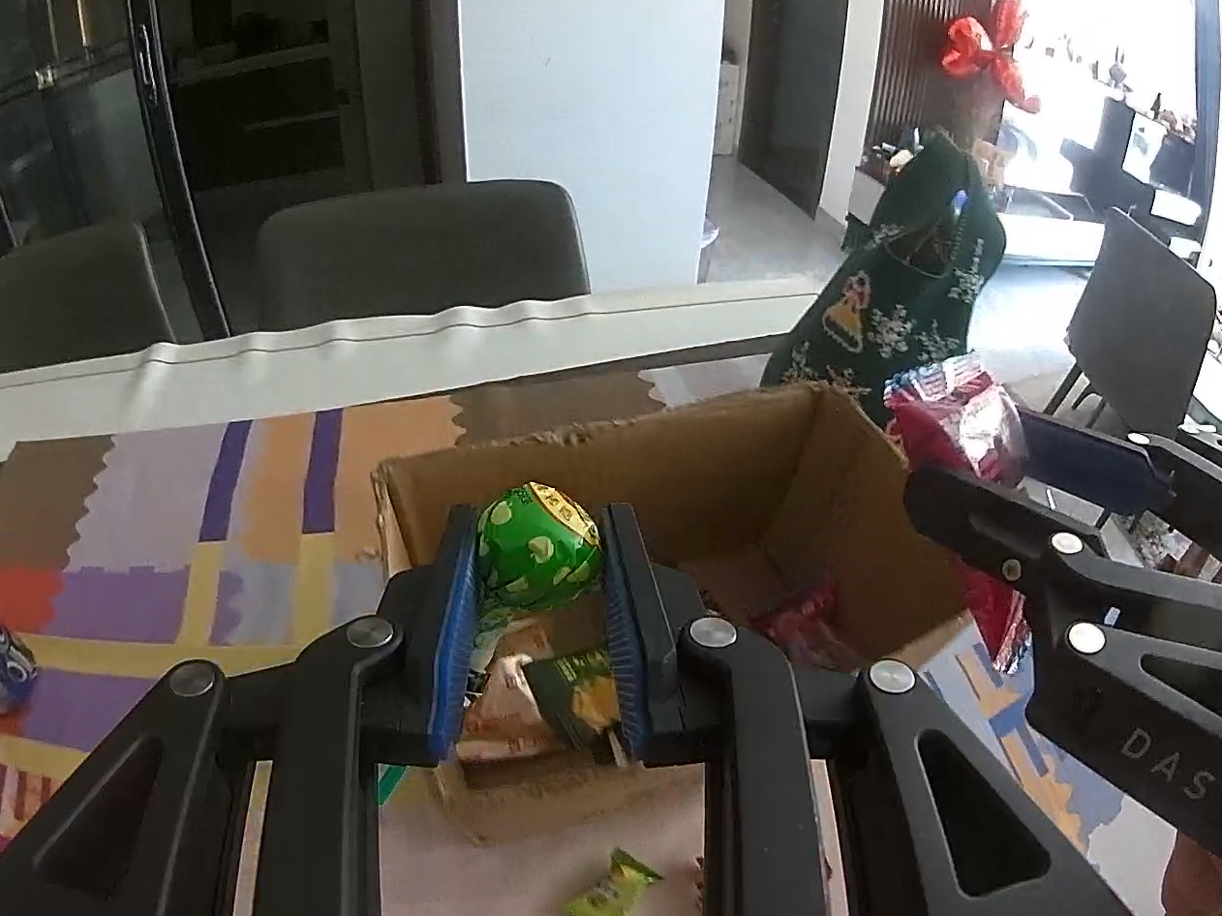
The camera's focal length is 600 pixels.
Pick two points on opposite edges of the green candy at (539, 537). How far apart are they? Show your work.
True size ≈ 2.4 cm
Edges: (539, 483), (539, 608)
Apparent size = 608 − 483 = 125 px
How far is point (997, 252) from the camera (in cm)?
33.4
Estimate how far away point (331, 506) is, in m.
0.414
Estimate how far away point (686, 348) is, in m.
0.572
